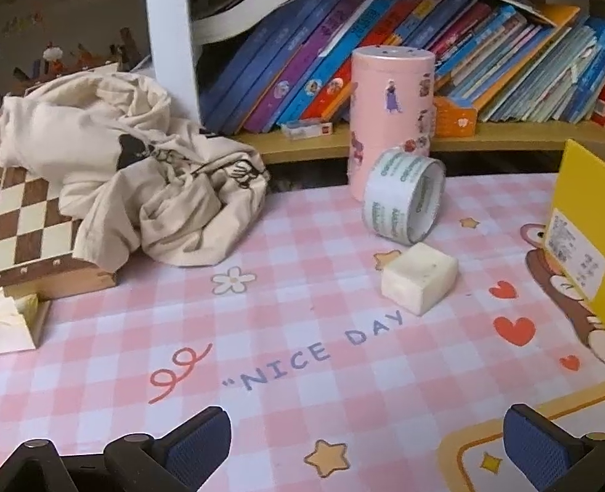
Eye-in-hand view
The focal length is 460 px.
Prompt: Range to the chessboard seen at (29, 232)?
Response: 37.6 centimeters.

Prompt: Find which of the spot at (273, 177) and the cream block seen at (420, 278) lies farther from the camera.
Response: The spot at (273, 177).

Prompt: Please identify which of the pink sticker-covered canister seen at (392, 103) and the spot at (163, 335) is nearest the camera.
Response: The spot at (163, 335).

Prompt: Which is the more distant of the crumpled beige cloth seen at (152, 183) and the pink checked mat seen at (306, 368)?
Response: The crumpled beige cloth.

Prompt: With the spot at (14, 364) as zero, what's the depth of the spot at (32, 45)?
Response: 30.4 centimeters.

Prompt: Could you check which is nearer to the camera, the spot at (389, 156) or the spot at (211, 359)?
Response: The spot at (211, 359).

